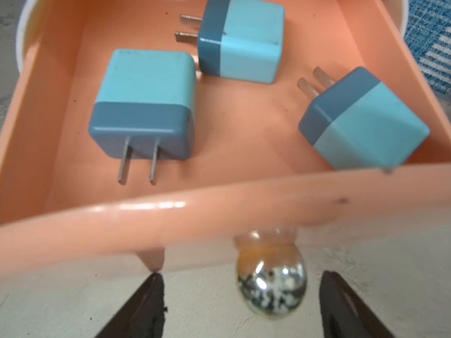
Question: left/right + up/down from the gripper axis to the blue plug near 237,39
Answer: Left by 0.004 m, up by 0.078 m.

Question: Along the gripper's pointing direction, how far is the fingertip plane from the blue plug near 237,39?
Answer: About 0.067 m.

